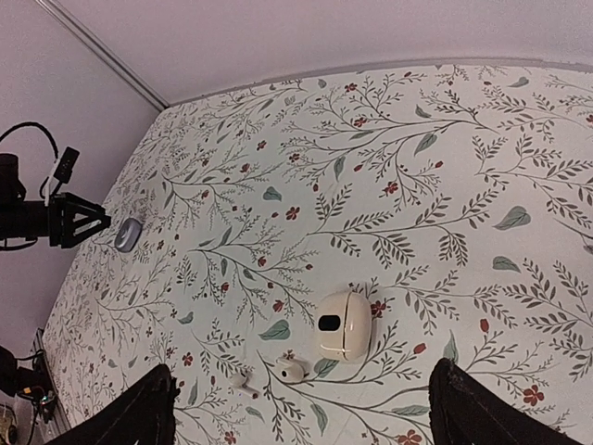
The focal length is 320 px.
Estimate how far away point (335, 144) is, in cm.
35.3
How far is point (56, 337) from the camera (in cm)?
53.6
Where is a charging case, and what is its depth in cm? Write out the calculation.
Location: (343, 322)
Edges: (315, 325), (371, 325)
Size in the image = 371 - 315 = 56 px
True size: about 4.2 cm
Depth = focal length * true size / size in the image = 320 * 4.2 / 56 = 24.0 cm
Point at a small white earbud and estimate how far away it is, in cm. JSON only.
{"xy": [293, 373], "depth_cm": 23.4}
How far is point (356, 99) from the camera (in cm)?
37.4
